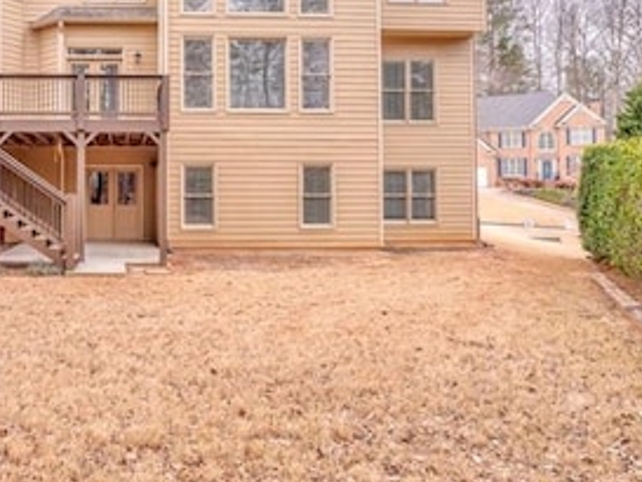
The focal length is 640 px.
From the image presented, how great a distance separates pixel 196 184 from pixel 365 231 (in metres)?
4.04

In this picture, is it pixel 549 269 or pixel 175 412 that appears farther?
pixel 549 269

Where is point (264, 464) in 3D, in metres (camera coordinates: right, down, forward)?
(-0.36, 1.26, 3.82)

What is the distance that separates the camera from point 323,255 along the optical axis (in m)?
14.4

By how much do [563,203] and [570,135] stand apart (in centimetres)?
1500

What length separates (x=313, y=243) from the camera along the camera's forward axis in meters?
15.0

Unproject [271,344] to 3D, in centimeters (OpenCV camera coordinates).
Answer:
(-54, 101, 655)

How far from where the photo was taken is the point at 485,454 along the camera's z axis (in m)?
4.30

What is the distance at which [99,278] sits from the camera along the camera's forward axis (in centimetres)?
1006

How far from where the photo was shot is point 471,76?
1710 centimetres

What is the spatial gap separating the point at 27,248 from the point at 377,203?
7936mm

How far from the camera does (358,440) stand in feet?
14.2

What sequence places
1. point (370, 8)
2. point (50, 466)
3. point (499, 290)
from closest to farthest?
point (50, 466)
point (499, 290)
point (370, 8)

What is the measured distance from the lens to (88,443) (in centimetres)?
383

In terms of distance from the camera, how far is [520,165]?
168 feet

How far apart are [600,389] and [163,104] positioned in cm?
870

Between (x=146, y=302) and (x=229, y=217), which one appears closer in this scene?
(x=146, y=302)

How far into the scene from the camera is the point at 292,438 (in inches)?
167

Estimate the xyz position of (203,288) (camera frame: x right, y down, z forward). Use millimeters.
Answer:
(-1830, 702, 9702)

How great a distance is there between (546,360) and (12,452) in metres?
4.73

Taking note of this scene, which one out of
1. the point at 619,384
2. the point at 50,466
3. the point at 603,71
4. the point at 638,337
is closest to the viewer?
the point at 50,466

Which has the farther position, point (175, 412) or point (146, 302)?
point (146, 302)

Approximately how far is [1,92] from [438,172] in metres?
10.8
